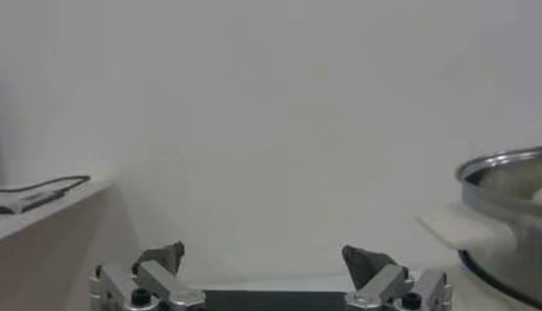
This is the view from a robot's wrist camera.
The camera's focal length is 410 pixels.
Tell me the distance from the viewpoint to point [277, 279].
approx. 70.3cm
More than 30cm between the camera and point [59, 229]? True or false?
true
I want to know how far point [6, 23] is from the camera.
approx. 69.7cm
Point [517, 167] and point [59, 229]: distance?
approx. 72.6cm
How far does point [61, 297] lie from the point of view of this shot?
approx. 76.0cm
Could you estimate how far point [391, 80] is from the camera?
approx. 66.8cm
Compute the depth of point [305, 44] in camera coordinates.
approx. 67.1cm
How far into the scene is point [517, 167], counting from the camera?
approx. 43.7cm
